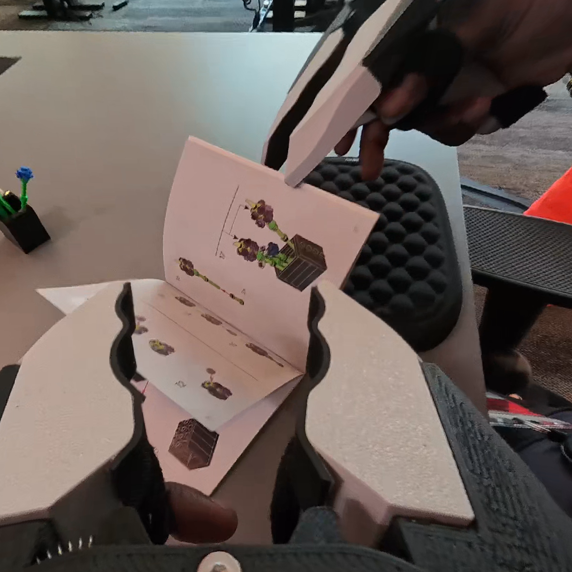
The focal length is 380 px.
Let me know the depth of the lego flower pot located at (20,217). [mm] 266 mm
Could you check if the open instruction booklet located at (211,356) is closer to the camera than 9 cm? No
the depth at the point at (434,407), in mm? 83 mm
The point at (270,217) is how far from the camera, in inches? 8.1 in
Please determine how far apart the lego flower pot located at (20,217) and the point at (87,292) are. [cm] 8.3 cm
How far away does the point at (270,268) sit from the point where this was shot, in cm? 21.4 cm
